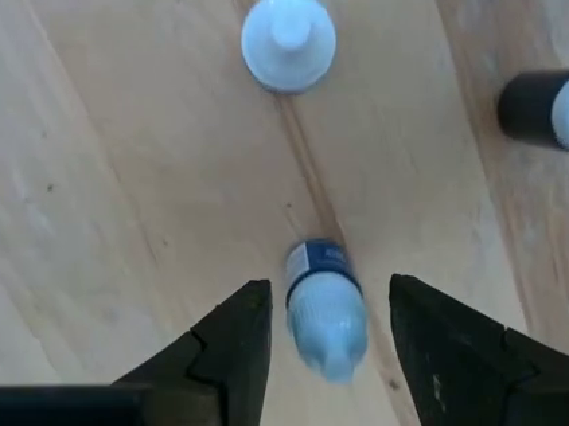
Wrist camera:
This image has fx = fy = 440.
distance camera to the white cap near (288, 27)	6cm.
